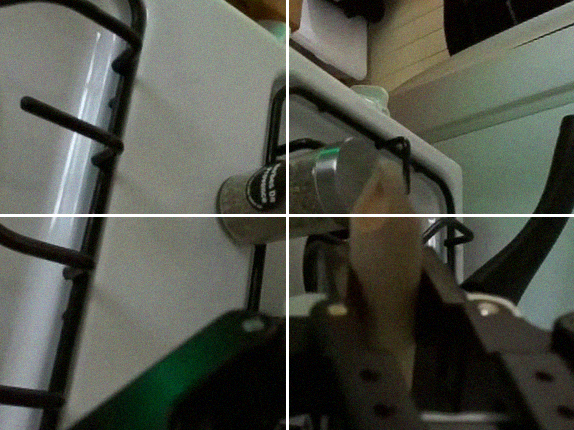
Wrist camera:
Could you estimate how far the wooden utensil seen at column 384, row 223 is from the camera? 144 mm
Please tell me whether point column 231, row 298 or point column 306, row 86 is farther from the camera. point column 306, row 86
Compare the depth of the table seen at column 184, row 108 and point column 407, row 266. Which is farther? the table seen at column 184, row 108
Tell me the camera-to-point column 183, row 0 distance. 346 mm
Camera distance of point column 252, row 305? 340 mm
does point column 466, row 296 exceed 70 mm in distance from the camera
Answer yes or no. yes
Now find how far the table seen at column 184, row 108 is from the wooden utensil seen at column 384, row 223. 214 mm
